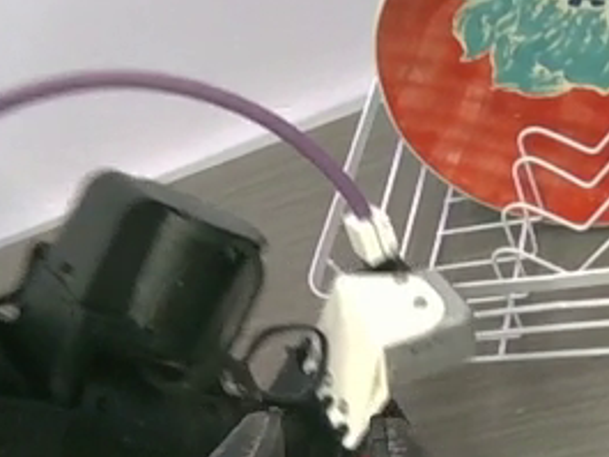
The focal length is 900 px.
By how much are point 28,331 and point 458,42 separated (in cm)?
29.9

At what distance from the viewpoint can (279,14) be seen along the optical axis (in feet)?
2.524

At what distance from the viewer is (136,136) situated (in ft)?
2.888

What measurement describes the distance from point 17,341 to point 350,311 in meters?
0.129

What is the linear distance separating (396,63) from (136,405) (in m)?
0.274

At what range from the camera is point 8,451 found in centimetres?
30.7

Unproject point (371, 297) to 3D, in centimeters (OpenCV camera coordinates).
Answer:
(2.7, 2.8, 36.4)

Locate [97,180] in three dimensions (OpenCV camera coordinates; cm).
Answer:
(-7.6, -1.7, 33.7)

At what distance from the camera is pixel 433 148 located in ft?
1.842

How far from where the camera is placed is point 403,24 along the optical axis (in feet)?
1.667

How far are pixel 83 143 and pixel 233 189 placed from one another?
0.183 m

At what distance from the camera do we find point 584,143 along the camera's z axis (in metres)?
0.523

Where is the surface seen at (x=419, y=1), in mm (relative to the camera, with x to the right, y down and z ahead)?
(62, -120, 497)

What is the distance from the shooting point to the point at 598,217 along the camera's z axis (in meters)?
0.489

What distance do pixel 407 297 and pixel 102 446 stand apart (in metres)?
0.132

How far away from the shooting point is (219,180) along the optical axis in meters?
0.823

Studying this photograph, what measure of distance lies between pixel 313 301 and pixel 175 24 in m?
0.284

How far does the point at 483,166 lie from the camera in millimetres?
562
